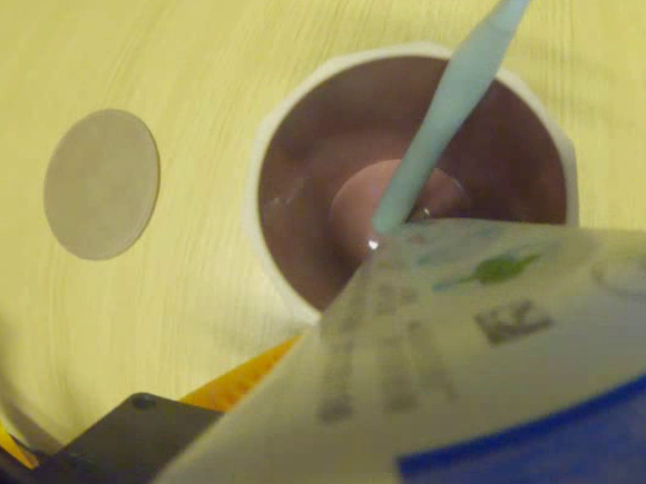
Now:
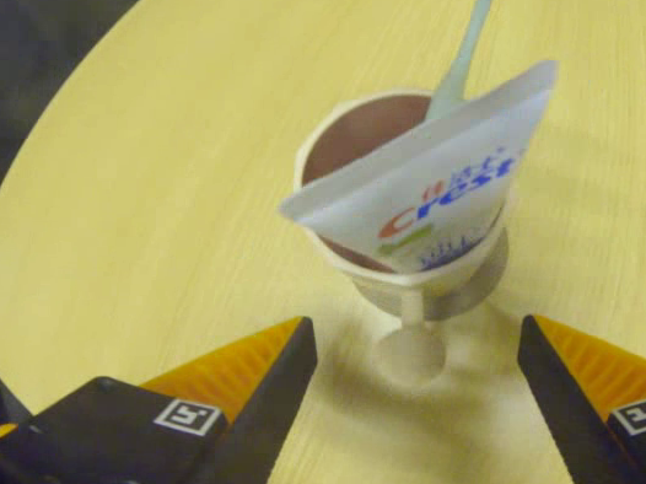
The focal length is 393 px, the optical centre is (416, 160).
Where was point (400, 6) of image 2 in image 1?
out of view
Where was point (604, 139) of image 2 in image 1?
[283, 34]
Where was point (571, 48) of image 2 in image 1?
out of view
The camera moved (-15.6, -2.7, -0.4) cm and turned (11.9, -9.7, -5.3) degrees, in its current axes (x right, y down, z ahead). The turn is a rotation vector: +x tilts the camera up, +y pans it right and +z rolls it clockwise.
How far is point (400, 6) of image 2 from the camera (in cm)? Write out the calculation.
In image 1: out of view, so can't triangulate
Depth ≈ 30.3 cm
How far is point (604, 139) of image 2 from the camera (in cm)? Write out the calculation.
In image 1: (283, 34)
Lens distortion: too large to triangulate
Depth ≈ 23.5 cm
